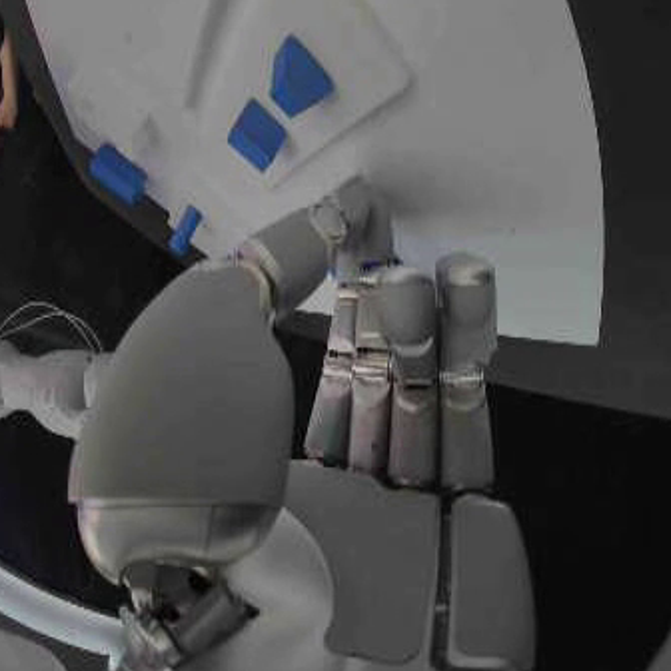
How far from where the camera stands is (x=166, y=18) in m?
0.070

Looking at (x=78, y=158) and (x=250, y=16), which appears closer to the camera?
(x=250, y=16)

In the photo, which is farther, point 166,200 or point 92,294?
point 92,294

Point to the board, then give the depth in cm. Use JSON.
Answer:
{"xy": [472, 68], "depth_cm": 6.5}

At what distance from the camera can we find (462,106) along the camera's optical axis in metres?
0.078

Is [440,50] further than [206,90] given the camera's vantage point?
No

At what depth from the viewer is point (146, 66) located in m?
0.097

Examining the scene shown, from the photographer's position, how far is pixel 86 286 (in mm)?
820

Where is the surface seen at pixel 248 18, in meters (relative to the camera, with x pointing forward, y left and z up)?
(0.066, 0.027, 0.089)

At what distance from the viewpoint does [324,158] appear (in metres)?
0.128

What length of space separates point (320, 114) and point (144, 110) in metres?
0.146

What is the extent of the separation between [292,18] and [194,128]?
0.115 metres

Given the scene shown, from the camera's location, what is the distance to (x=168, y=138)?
15.9cm

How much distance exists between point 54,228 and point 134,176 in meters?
1.144

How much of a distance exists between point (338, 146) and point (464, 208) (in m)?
0.064

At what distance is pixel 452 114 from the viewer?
0.082 metres

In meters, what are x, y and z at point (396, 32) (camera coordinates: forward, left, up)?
(0.065, -0.022, 0.075)

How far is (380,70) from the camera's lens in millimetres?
71
